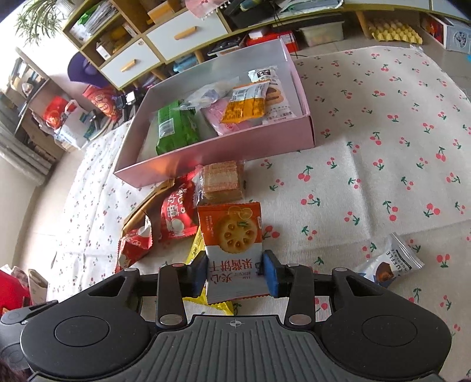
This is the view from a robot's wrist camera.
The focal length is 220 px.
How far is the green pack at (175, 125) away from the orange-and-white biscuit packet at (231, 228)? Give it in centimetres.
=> 17.1 centimetres or so.
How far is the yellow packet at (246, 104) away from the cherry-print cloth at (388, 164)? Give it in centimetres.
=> 16.0 centimetres or so.
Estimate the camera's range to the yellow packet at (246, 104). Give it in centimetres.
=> The yellow packet at (246, 104) sits about 22.3 centimetres away.
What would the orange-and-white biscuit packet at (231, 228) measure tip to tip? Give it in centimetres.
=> Roughly 5.9 centimetres.
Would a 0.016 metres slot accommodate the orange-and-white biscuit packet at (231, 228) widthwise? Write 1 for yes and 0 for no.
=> 0
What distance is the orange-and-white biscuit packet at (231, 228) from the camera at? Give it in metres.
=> Estimated at 0.133 metres.
